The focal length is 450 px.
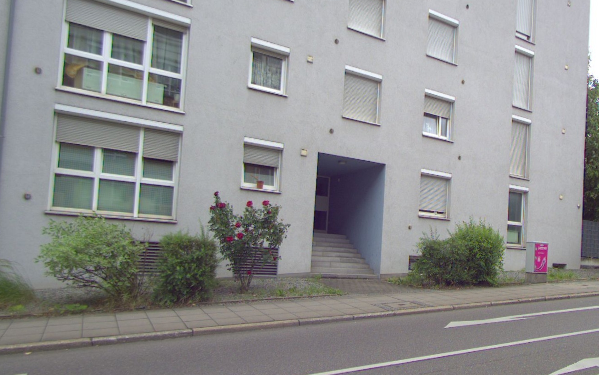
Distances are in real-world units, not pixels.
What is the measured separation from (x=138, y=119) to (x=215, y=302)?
5161 millimetres

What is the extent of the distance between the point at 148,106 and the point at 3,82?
2.89m

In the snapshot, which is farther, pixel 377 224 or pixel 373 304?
pixel 377 224

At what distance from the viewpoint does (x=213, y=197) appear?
1176cm

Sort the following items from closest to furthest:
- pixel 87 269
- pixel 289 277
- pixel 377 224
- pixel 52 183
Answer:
pixel 87 269
pixel 52 183
pixel 289 277
pixel 377 224

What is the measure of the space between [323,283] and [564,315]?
5992 mm

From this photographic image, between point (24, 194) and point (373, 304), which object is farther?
point (24, 194)

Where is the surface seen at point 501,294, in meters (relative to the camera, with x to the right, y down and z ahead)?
(5.15, 2.61, 10.85)

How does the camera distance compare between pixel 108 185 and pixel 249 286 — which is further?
pixel 108 185

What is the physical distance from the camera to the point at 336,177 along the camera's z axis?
1771 cm

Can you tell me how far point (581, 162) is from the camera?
2036 cm

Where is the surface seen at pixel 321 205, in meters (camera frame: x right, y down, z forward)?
(0.90, 0.72, 18.35)

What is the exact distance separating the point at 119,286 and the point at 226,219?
11.0 ft

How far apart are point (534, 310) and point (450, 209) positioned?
7.46m

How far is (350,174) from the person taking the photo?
55.4ft

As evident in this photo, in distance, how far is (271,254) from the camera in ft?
34.9

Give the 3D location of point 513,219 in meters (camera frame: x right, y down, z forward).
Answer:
(8.71, 1.23, 17.48)

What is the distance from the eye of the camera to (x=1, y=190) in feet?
35.5

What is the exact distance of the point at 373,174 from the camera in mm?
15364

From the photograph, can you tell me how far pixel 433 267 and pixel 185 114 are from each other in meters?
7.84

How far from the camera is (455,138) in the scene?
1619 cm

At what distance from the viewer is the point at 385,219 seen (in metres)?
14.7

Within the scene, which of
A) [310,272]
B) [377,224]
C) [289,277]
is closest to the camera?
[289,277]
